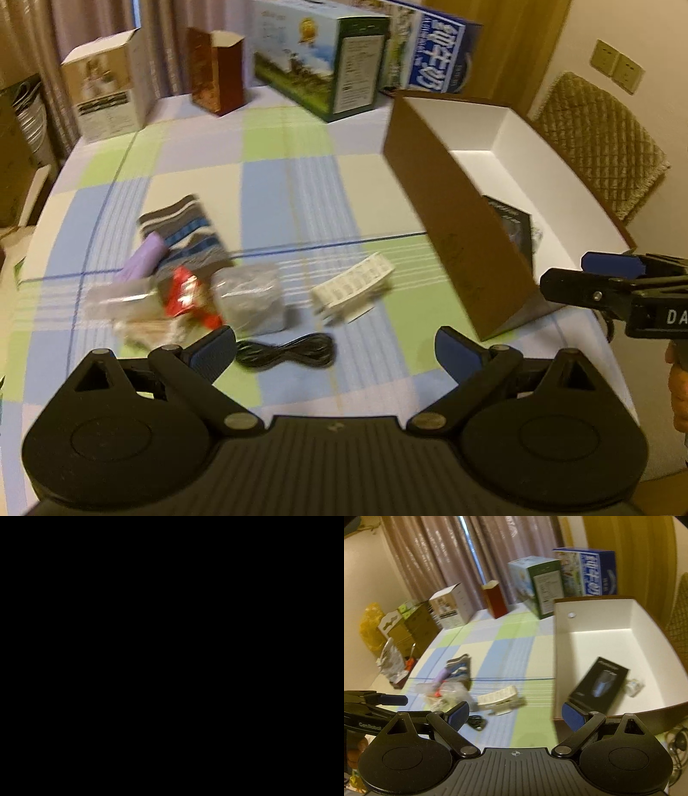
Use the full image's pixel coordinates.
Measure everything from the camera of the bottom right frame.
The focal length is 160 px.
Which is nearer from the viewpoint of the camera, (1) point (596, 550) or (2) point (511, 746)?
(2) point (511, 746)

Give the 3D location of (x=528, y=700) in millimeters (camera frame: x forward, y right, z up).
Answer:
(353, 30, -77)

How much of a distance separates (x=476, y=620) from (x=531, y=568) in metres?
0.379

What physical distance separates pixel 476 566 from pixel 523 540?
1.668 feet

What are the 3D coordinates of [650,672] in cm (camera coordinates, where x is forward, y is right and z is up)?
(28.8, 32.8, -1.8)

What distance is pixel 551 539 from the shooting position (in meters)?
1.039

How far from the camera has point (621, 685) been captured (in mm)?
255

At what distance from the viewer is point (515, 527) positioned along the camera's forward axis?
0.979 metres

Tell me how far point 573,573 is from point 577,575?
0.072 feet

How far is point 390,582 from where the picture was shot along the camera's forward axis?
132.3 cm

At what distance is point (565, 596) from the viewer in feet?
1.738

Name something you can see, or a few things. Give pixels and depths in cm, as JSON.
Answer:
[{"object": "small white bottle", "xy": [634, 685], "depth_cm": 26.0}, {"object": "black shaver box", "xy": [600, 684], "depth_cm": 27.2}]

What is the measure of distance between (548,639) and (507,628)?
0.587 ft

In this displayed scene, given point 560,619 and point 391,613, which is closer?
point 560,619

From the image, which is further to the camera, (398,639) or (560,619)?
(398,639)

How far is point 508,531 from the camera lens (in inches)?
40.23

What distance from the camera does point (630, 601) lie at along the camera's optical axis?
34.6cm

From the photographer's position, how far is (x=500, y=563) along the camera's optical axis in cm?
126.0
